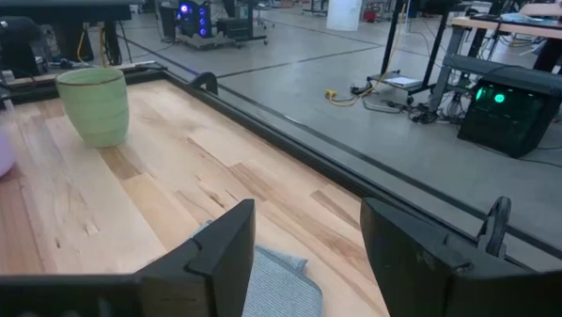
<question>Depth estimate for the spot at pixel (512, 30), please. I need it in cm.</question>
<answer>211.9</answer>
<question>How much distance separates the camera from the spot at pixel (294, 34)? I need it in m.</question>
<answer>5.327</answer>
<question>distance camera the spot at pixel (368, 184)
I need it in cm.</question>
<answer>40.2</answer>
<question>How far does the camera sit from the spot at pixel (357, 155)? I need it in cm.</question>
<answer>213.2</answer>
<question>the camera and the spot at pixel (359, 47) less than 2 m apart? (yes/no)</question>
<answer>no</answer>
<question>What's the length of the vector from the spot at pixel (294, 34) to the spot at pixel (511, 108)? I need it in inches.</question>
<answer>154.9</answer>
